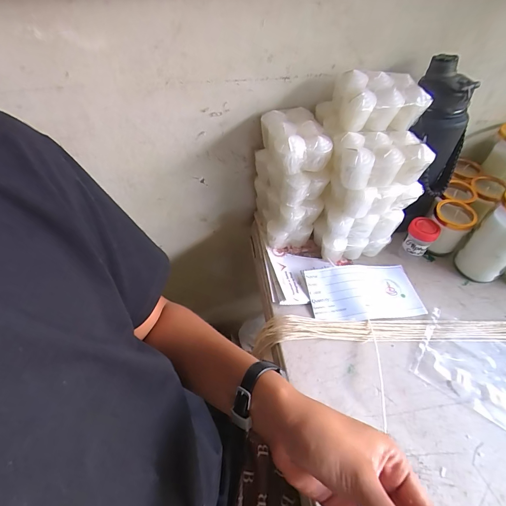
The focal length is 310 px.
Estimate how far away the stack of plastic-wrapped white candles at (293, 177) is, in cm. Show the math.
Edge pixels: (293, 108), (293, 247)
Actual size ≈ 22.0 cm
Size in pixels = 247 - 108 = 139 px
Distance from the camera = focal length × actual size / size in pixels = 310 × 22.0 / 139 = 49.1 cm
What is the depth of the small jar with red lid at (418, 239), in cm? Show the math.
Edge pixels: (431, 219), (408, 254)
Actual size ≈ 7.0 cm
Size in pixels = √((431 - 408)² + (254 - 219)²) = 42 px
Distance from the camera = focal length × actual size / size in pixels = 310 × 7.0 / 42 = 51.7 cm
